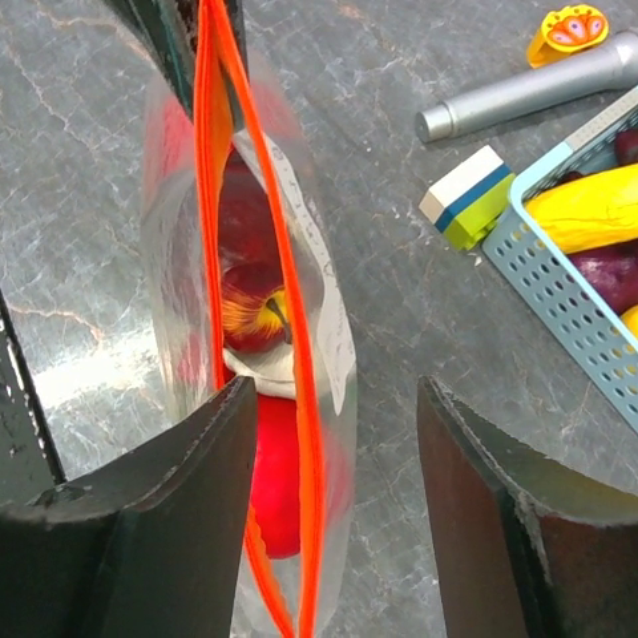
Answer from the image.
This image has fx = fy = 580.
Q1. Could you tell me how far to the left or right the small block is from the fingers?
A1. For the small block: 9.3 centimeters right.

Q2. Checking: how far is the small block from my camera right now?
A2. The small block sits about 42.8 centimeters away.

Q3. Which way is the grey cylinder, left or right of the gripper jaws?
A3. Right for the grey cylinder.

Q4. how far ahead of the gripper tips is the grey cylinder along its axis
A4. Estimated 36.1 centimeters.

